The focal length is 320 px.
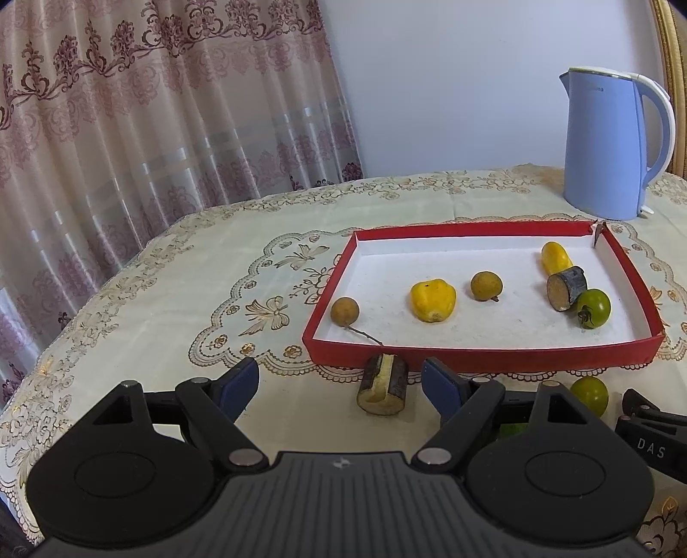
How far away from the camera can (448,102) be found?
1024mm

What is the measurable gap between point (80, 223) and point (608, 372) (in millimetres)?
1057

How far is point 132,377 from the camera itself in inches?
12.29

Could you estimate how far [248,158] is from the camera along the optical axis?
997 mm

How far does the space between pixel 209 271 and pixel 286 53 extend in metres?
1.01

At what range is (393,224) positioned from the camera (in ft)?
1.55

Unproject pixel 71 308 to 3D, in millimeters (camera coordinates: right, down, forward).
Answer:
(-807, 69, 710)

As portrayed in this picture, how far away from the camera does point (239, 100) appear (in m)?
0.91

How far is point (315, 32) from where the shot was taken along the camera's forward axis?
3.411ft

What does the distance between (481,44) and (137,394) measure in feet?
4.18

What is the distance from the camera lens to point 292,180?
1.23 metres

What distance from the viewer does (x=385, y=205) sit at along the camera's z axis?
1.759 feet

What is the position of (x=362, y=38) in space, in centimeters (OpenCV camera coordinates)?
(8.5, -98.1, 100.2)

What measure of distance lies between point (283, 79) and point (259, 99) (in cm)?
17.3

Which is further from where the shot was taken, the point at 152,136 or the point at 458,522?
the point at 152,136

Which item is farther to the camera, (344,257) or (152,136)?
(152,136)

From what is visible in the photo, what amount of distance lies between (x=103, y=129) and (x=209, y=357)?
782 mm

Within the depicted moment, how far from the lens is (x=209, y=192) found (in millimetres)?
944

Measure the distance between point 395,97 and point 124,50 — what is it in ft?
3.31

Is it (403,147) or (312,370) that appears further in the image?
(403,147)

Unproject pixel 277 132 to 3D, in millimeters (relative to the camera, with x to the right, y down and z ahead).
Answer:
(-241, -576, 1098)

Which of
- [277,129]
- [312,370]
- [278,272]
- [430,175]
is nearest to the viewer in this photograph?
[312,370]

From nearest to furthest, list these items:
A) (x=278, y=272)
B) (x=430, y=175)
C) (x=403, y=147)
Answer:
(x=278, y=272) < (x=430, y=175) < (x=403, y=147)
